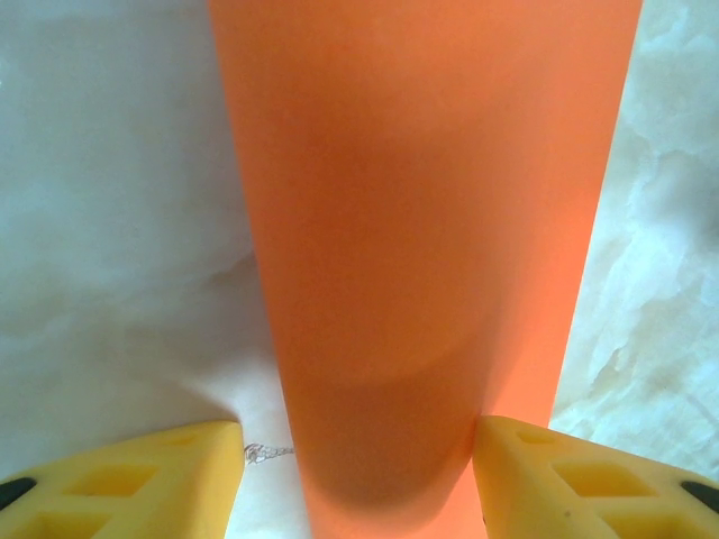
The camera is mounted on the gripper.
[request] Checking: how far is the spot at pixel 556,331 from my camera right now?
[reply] About 0.122 metres from the camera.
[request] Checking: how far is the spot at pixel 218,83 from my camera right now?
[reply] About 0.062 metres from the camera.
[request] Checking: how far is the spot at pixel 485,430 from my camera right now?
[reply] About 0.085 metres from the camera.
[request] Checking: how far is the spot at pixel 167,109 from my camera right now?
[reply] About 0.061 metres from the camera.
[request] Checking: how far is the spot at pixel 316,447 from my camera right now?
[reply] About 0.101 metres from the camera.
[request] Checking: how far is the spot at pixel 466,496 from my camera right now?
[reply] About 0.122 metres from the camera.
